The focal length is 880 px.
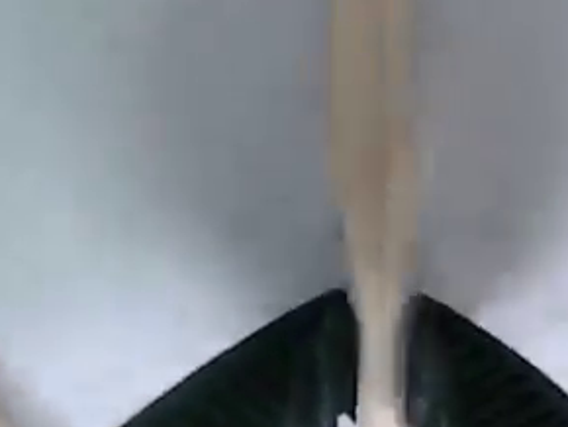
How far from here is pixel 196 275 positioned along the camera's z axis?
0.130 meters

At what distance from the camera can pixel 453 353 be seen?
0.368 feet

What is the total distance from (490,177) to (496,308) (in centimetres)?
2.1

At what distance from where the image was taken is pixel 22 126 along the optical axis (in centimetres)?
12.3

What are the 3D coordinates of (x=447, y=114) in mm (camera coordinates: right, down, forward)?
(23, -14, 120)

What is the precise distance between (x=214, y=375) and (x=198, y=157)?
3.1cm

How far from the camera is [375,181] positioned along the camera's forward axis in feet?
0.408

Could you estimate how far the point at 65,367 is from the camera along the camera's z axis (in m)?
0.137

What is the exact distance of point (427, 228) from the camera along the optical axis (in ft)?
0.415

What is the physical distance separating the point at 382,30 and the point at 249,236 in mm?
35

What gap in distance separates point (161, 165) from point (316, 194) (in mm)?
22

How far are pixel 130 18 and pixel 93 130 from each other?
1.6cm

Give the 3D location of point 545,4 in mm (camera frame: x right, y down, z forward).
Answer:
(35, -28, 113)

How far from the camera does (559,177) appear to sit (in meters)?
0.122

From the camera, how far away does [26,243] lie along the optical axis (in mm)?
130

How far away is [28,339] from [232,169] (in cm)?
4.0

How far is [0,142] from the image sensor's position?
125 millimetres

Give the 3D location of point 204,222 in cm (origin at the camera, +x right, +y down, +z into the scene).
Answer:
(-1.1, 0.1, 12.8)
